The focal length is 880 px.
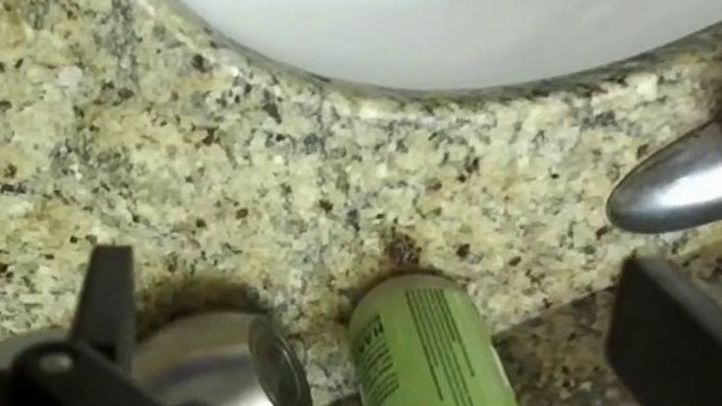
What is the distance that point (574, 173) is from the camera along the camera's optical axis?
1.452 feet

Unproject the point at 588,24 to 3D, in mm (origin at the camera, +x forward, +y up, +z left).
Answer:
(429, 83, -103)

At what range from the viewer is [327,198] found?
1.399ft

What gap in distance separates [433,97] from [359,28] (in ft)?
0.154

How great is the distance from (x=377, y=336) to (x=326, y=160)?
8.9 cm

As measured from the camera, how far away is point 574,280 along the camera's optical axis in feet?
1.586

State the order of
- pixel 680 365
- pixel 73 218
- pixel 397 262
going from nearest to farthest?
1. pixel 680 365
2. pixel 73 218
3. pixel 397 262

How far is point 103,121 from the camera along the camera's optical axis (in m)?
0.382

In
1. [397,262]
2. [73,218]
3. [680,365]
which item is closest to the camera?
[680,365]

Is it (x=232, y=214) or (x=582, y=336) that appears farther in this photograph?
(x=582, y=336)

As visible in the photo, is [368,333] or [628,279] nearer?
[628,279]

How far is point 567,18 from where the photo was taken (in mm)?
429

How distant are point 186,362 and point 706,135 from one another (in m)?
0.260

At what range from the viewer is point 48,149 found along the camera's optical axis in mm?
385

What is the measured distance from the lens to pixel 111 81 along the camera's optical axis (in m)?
0.371

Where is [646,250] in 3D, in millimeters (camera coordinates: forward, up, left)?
(479, -24, -143)

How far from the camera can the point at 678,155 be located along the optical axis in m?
0.438

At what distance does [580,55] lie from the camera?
0.430 metres

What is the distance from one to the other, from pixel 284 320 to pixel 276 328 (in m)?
0.025

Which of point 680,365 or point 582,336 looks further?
point 582,336

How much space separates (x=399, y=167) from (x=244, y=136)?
7.6 cm

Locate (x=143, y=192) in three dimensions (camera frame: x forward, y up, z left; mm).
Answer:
(407, 5, 103)

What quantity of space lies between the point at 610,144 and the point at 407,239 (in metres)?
0.104
